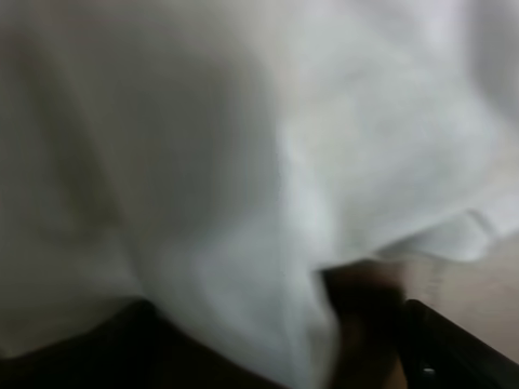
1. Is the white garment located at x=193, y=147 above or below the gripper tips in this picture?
above
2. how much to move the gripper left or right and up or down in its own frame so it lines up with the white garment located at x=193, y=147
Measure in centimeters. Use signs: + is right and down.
[-2.1, -4.3]
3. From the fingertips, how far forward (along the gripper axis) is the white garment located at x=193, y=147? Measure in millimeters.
16
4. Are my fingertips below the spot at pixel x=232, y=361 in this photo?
no
